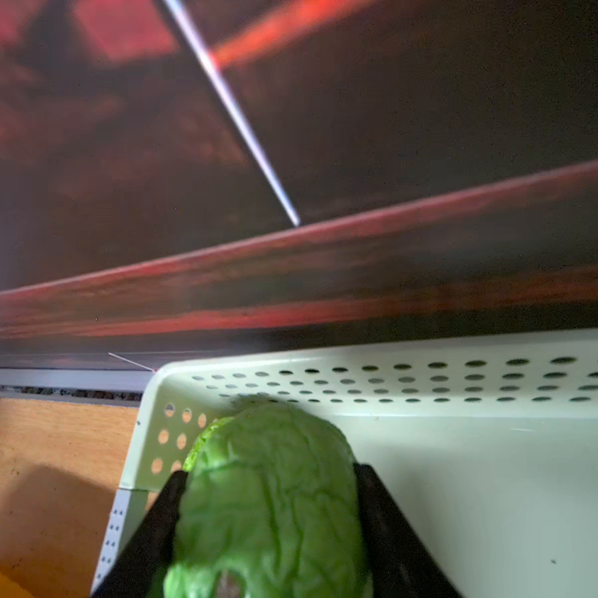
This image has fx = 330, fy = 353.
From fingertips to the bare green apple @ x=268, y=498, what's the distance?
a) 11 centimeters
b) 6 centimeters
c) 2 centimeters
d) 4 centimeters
c) 2 centimeters
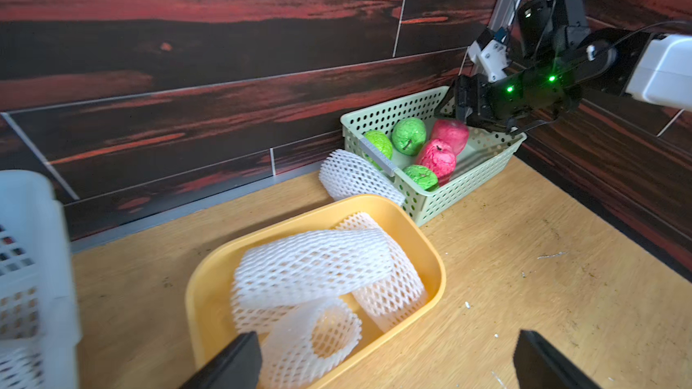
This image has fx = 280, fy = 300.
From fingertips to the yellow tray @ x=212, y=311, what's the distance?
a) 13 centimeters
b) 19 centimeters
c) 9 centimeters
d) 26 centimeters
d) 26 centimeters
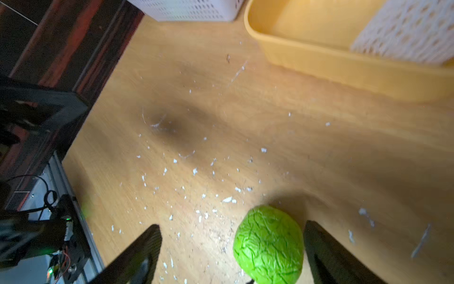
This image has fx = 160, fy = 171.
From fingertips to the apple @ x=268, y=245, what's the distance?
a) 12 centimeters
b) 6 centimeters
b) 6 centimeters
